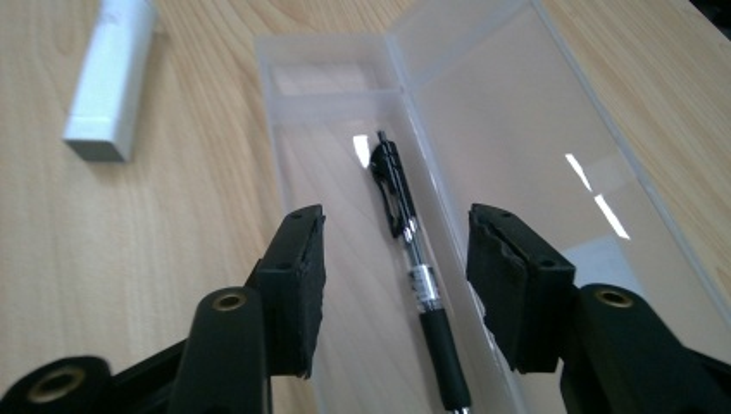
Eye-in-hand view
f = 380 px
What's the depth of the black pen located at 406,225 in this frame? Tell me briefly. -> The z-distance from the camera to the black pen located at 406,225 is 6.9 in.
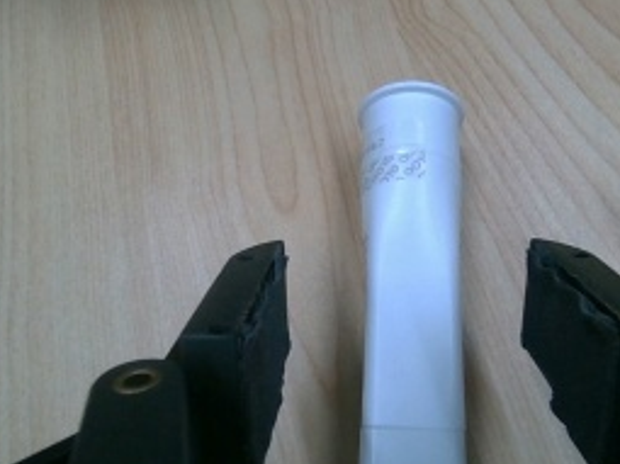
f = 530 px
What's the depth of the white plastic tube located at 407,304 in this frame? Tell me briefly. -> The z-distance from the camera to the white plastic tube located at 407,304 is 4.1 in.
